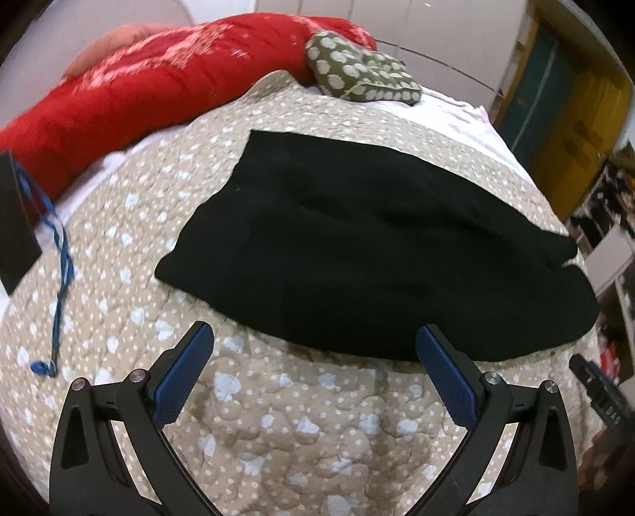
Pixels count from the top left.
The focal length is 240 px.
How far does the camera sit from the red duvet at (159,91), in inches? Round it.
10 in.
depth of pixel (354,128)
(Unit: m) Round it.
0.36 m.
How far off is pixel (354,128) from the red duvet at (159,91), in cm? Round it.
32 cm.
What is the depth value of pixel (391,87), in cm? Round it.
55 cm.
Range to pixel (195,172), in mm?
236 mm.
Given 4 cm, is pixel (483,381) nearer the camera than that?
No.
